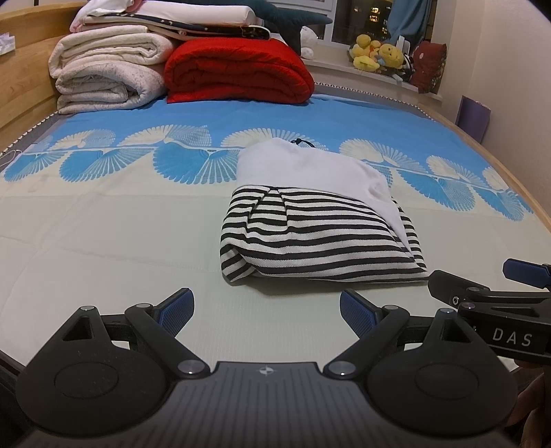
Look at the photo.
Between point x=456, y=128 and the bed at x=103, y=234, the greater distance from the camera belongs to point x=456, y=128.
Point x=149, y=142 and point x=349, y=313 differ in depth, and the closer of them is point x=349, y=313.
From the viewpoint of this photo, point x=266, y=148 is 0.424 m away.
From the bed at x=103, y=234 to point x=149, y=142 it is 0.339 m.
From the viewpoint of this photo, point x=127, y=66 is 0.720 m away.
